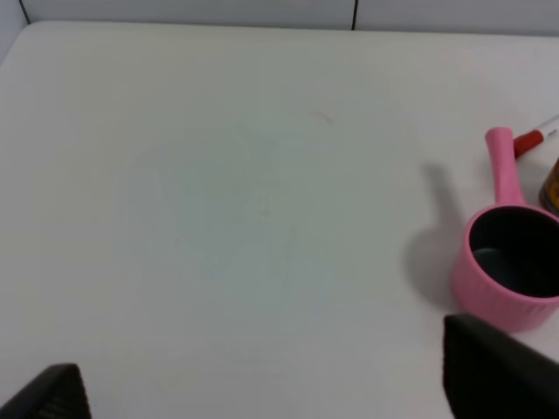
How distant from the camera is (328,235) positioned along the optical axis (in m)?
0.483

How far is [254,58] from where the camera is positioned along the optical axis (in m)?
0.665

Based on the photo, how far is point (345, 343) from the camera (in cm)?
41.3

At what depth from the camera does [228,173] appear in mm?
533

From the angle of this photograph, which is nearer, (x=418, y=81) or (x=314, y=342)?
(x=314, y=342)

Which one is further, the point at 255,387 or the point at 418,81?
the point at 418,81

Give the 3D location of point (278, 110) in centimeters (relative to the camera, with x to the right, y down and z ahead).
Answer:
(0.0, -10.9, 59.9)

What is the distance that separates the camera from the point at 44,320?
42.3 centimetres

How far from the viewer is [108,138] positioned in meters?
0.565

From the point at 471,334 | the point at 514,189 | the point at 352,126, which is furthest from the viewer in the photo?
the point at 352,126

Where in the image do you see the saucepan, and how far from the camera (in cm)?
(511, 262), 45.3 cm

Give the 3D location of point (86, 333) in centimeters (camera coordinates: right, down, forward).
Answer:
(-14.9, 9.9, 41.7)

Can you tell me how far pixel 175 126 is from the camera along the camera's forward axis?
57.9 centimetres

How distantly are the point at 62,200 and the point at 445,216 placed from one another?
1.187 feet

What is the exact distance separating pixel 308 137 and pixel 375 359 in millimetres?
254

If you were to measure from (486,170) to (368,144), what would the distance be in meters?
0.121

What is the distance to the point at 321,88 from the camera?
626mm

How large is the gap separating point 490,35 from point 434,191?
12.05 inches

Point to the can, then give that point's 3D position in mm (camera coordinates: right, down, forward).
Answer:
(552, 185), at (251, -19, 490)
